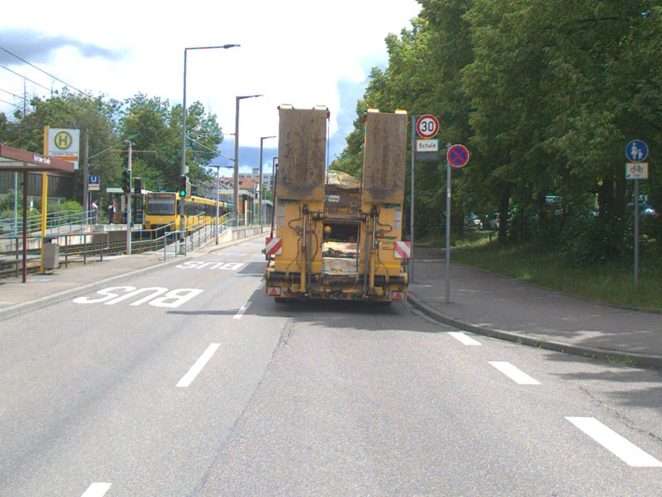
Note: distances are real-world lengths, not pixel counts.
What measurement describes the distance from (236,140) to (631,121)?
44.1m

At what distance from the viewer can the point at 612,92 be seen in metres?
16.6

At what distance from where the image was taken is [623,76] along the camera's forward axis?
1597 cm

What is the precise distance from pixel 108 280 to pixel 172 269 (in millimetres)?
6670

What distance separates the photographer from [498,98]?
63.5 ft

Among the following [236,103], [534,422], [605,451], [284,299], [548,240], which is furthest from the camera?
[236,103]

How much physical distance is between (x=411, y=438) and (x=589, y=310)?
9.91m

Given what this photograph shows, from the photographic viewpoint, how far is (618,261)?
25833mm

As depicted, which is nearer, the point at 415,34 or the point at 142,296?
the point at 142,296

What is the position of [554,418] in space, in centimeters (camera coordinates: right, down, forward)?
(184, 134, 714)

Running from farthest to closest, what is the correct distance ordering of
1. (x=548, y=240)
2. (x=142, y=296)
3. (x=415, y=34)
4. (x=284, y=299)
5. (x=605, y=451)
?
(x=415, y=34), (x=548, y=240), (x=142, y=296), (x=284, y=299), (x=605, y=451)

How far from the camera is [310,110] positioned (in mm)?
14127

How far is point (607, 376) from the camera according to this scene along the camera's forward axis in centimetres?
942

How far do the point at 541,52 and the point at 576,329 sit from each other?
8664mm

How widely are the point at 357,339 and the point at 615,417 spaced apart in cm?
519

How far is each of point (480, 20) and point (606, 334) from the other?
33.0 feet

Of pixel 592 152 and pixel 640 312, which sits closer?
pixel 640 312

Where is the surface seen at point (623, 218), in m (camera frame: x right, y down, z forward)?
(9.08, -0.89, 26.71)

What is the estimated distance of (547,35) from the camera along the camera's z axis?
1680cm

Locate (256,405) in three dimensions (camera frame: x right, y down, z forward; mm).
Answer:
(-634, 1272, 7373)

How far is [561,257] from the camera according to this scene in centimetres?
2919

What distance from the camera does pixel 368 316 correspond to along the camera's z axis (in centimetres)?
1546

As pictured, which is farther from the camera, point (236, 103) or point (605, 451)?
point (236, 103)
